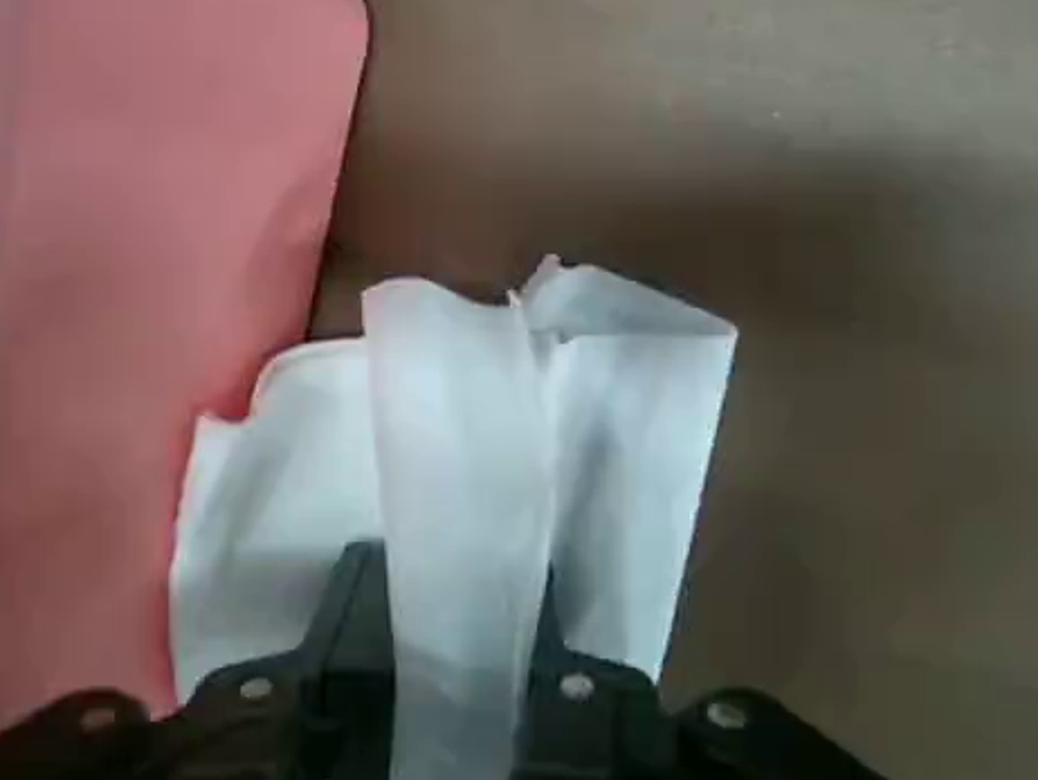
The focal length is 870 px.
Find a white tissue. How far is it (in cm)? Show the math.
Pixel: (508, 441)
Endpoints: (184, 486), (675, 598)
Apparent size = √((675 − 184)² + (598 − 486)²) = 504 px
True size ≈ 8.8 cm
Distance = focal length × true size ÷ apparent size = 870 × 8.8 ÷ 504 = 15.2 cm
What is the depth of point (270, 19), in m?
0.133
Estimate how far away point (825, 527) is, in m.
0.155
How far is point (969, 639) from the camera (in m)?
0.151
